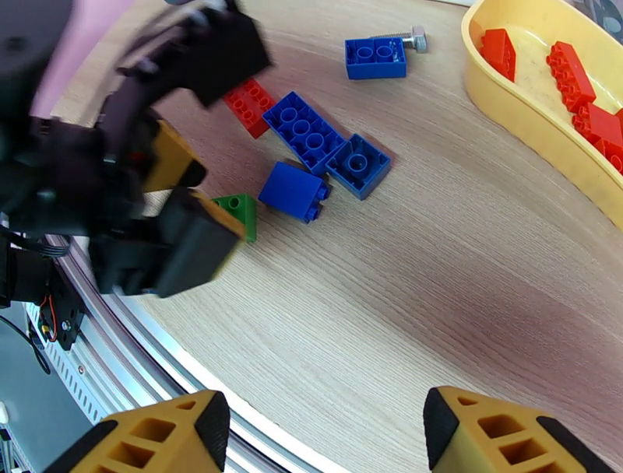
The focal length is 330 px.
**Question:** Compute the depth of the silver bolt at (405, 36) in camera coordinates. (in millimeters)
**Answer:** Estimated at 228 millimeters.

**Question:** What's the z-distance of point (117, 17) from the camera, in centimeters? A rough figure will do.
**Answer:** Somewhere near 40 centimeters.

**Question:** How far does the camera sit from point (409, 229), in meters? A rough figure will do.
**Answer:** The camera is 0.22 meters from point (409, 229).

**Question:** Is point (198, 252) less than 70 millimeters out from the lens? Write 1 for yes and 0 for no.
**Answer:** 0

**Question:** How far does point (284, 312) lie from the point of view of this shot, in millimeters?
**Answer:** 228 millimeters, roughly.

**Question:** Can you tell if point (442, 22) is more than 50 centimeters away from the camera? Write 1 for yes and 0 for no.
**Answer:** 0

